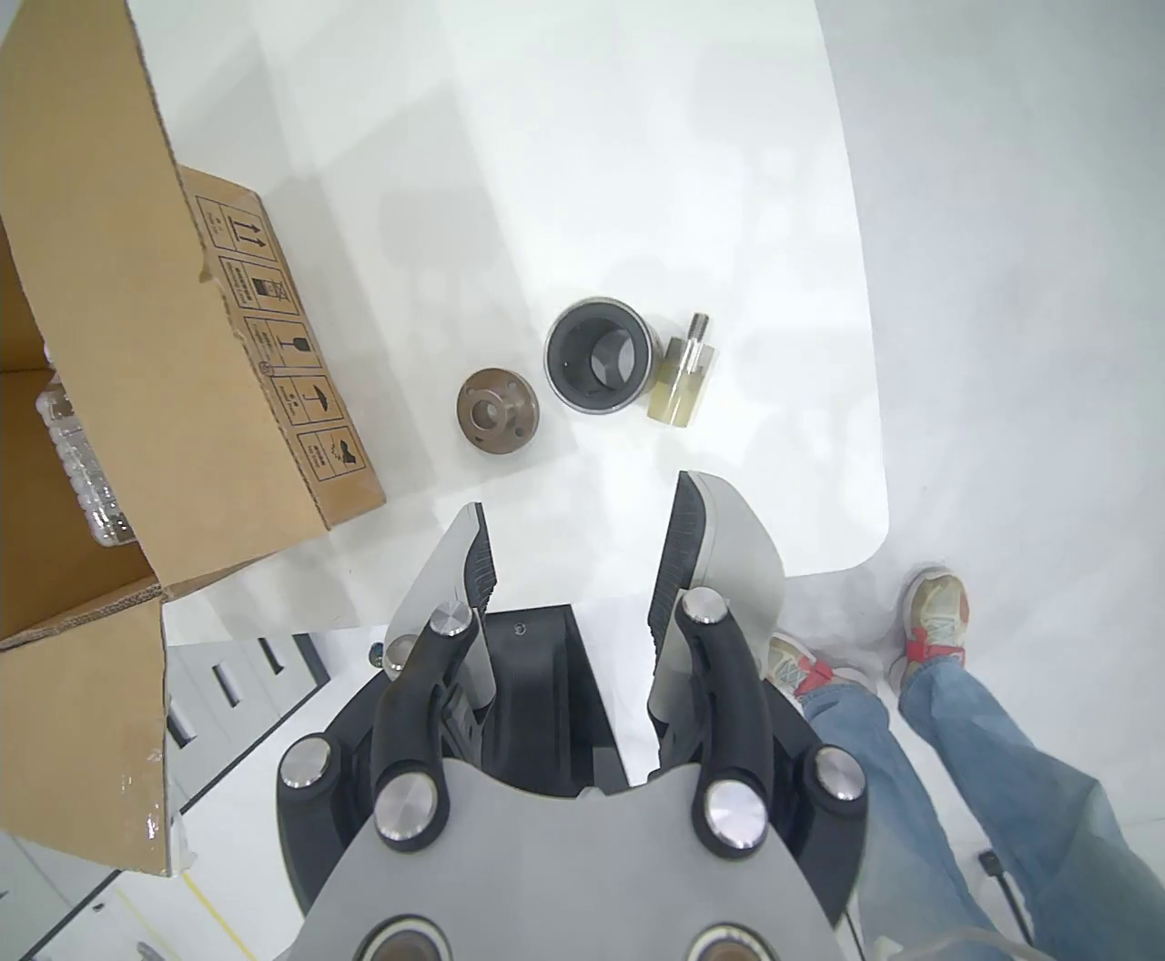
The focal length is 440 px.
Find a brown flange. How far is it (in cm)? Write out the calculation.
Position in the image: (498, 411)
Endpoints: (497, 369), (497, 454)
Span in pixels = 454 - 369 = 85 px
Physical span ≈ 5.6 cm
Distance = focal length · physical span / span in pixels = 440 · 5.6 / 85 = 29.0 cm
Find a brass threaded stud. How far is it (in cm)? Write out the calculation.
Position in the image: (682, 389)
Endpoints: (666, 423), (701, 313)
Span in pixels = √((701 - 666)² + (423 - 313)²) = 115 px
Physical span ≈ 6.4 cm
Distance = focal length · physical span / span in pixels = 440 · 6.4 / 115 = 24.5 cm
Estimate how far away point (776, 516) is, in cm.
26.8
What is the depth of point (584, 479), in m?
0.296
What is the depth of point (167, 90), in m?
0.293
